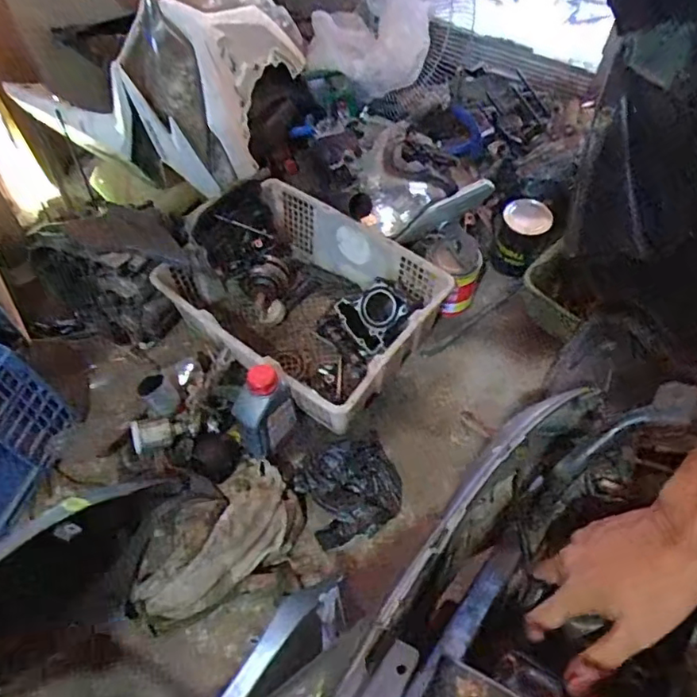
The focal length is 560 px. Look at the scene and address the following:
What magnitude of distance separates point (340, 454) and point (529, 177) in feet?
2.268

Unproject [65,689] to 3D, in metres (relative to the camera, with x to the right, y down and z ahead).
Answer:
(-0.418, 0.503, 0.830)

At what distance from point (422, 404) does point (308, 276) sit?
396 mm

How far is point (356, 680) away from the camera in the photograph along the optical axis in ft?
1.126

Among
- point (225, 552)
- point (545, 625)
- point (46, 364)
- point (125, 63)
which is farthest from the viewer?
point (46, 364)

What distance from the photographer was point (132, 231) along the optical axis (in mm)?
1043

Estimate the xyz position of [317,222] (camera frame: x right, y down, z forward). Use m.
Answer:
(-0.065, -0.266, 1.191)

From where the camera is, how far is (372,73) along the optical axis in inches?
50.54

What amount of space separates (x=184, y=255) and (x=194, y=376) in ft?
0.843

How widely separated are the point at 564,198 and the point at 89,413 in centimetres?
102.1

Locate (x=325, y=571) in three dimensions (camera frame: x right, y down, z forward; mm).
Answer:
(-37, 362, 914)

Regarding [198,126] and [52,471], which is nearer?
[52,471]

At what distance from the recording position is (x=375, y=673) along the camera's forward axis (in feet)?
1.123

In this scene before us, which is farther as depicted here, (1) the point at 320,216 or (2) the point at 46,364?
(1) the point at 320,216

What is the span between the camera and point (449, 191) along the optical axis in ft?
3.548

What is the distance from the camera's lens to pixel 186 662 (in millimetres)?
846

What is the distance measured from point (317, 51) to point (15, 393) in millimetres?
943

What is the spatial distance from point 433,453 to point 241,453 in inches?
13.77

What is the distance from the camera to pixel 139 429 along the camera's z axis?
0.965m

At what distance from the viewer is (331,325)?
1.161 metres

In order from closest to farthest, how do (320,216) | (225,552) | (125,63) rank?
(225,552)
(125,63)
(320,216)

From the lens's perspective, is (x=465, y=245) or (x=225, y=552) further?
(x=465, y=245)

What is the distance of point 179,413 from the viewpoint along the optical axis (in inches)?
38.99
